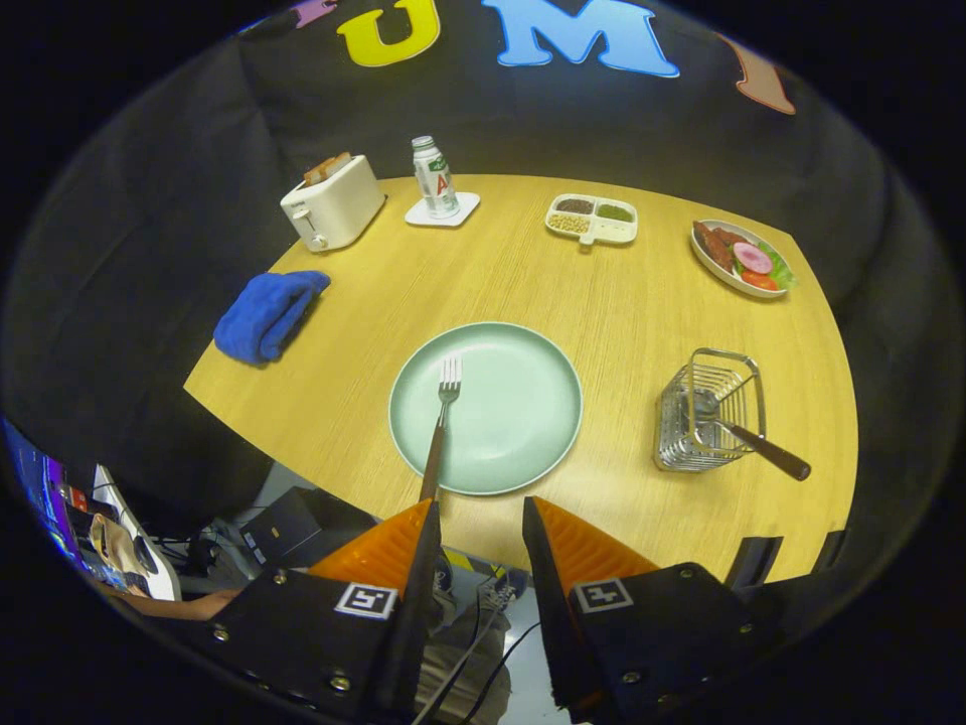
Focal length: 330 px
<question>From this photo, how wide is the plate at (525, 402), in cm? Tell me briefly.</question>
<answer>Measured across, the plate at (525, 402) comes to 20.4 cm.</answer>
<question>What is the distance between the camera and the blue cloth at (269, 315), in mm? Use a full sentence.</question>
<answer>Looking through the camera, the blue cloth at (269, 315) is about 419 mm away.</answer>
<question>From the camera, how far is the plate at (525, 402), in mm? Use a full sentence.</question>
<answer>Measured from the camera, the plate at (525, 402) is 345 mm away.</answer>
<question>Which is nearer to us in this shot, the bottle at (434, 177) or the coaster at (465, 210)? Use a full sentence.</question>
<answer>Between the bottle at (434, 177) and the coaster at (465, 210), the lens is nearest to the bottle.</answer>
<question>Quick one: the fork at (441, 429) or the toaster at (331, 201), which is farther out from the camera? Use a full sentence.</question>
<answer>Comparing the toaster at (331, 201) with the fork at (441, 429), the object at greater depth is the toaster.</answer>
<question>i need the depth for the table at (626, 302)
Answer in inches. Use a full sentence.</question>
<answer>The estimated depth of the table at (626, 302) from the camera is 15.8 in.</answer>
